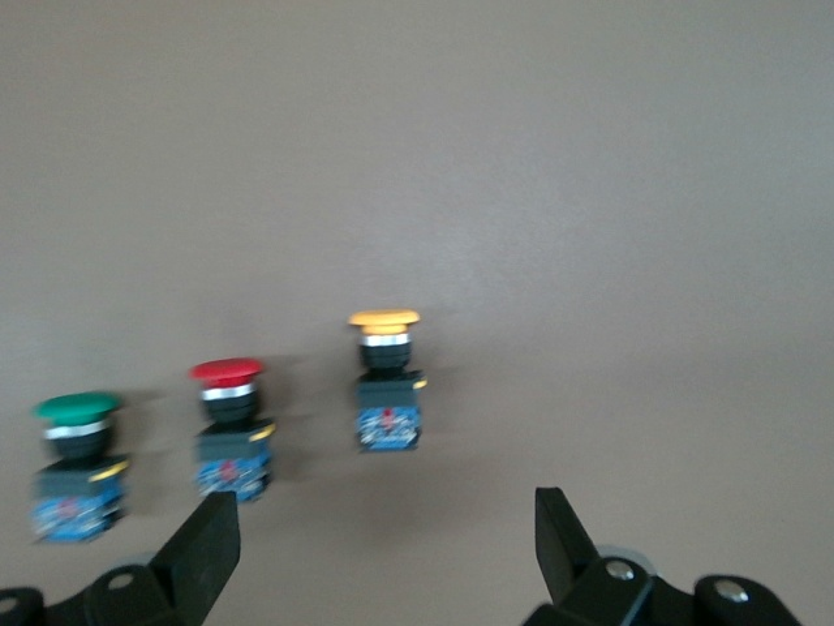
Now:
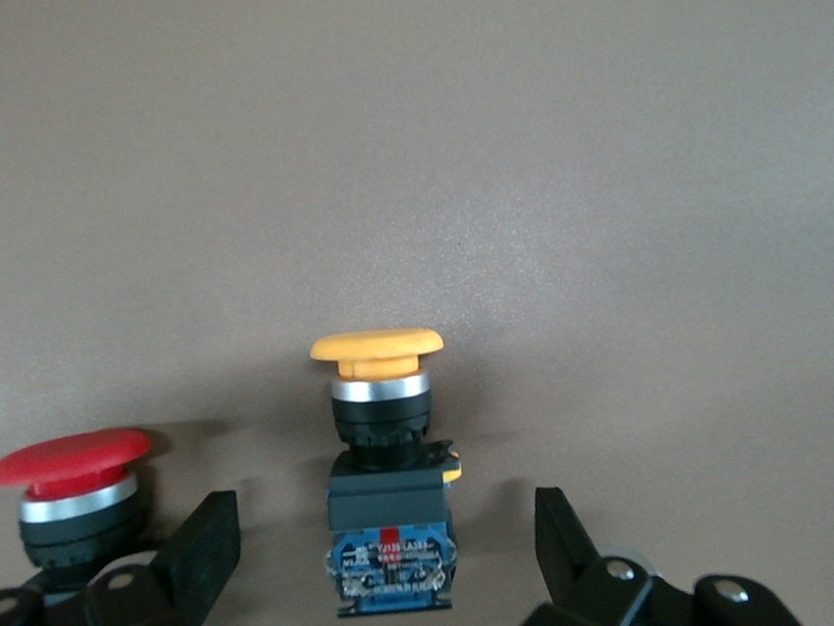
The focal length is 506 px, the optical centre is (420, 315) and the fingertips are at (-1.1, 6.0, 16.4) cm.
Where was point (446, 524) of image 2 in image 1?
[416, 408]
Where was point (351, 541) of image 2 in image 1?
[367, 414]
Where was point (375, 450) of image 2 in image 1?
[382, 370]
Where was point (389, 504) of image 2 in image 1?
[388, 397]
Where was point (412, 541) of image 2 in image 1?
[399, 415]
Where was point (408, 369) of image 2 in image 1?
[399, 330]
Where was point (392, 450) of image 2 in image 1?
[390, 370]
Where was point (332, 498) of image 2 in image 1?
[359, 393]
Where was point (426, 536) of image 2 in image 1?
[406, 414]
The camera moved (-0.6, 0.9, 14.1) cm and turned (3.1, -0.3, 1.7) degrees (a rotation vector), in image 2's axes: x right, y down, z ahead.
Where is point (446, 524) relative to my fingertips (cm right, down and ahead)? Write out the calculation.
Same point in image 1: (416, 408)
Lens distortion: small
With the camera's turn undone = (416, 408) rotated by (-3.1, 0.3, -1.7) degrees = (422, 437)
Shift in y = 437 − 524 = -87 px
Pixels from centre = 437 − 315 = 122 px
Depth = (focal length × move down − pixels from centre × move ahead) ÷ shift = (506 × 0.9 − 122 × 14.1) ÷ (-87) = (455.4 − 1720.2) ÷ (-87) = -1264.8 ÷ (-87) = 14.5 cm
Right of the camera = (x − centre x) × depth ÷ focal length = (446 − 420) × 14.5 ÷ 506 = 0.7 cm
Down from the camera = (y − centre y) × depth ÷ focal length = (524 − 315) × 14.5 ÷ 506 = 6.0 cm
Offset = (right, down, depth) − fingertips = (0.7, 6.0, 14.5) − (-1.1, 6.0, 16.4) = (1.8, 0.0, -1.9) cm
Would the fingertips close on that exact spot? yes
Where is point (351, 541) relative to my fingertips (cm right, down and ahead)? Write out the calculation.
Same point in image 1: (367, 414)
Lens distortion: small
With the camera's turn undone = (367, 414) rotated by (-3.1, 0.3, -1.7) degrees = (372, 444)
Shift in y = 444 − 541 = -97 px
Pixels from centre = 444 − 315 = 129 px
Depth = (focal length × move down − pixels from centre × move ahead) ÷ shift = (506 × 0.9 − 129 × 14.1) ÷ (-97) = (455.4 − 1818.9) ÷ (-97) = -1363.5 ÷ (-97) = 14.1 cm
Right of the camera = (x − centre x) × depth ÷ focal length = (351 − 420) × 14.1 ÷ 506 = -1.9 cm
Down from the camera = (y − centre y) × depth ÷ focal length = (541 − 315) × 14.1 ÷ 506 = 6.3 cm
Offset = (right, down, depth) − fingertips = (-1.9, 6.3, 14.1) − (-1.1, 6.0, 16.4) = (-0.8, 0.3, -2.3) cm
Would the fingertips close on that exact spot? yes
